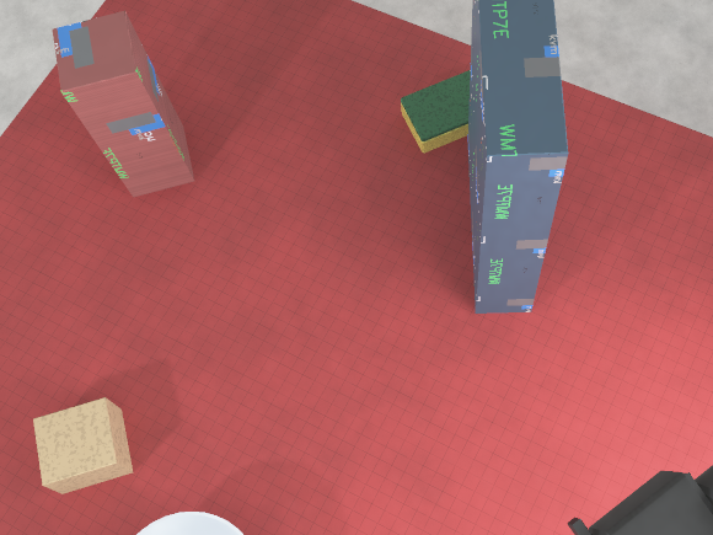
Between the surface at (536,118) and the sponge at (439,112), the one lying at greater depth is the sponge at (439,112).
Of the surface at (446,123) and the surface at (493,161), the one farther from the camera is the surface at (446,123).
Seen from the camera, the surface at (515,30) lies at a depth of 660 mm.
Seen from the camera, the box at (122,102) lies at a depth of 845 mm.
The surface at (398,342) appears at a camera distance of 889 mm.
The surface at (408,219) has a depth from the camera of 946 mm.
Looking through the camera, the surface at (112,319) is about 932 mm away.
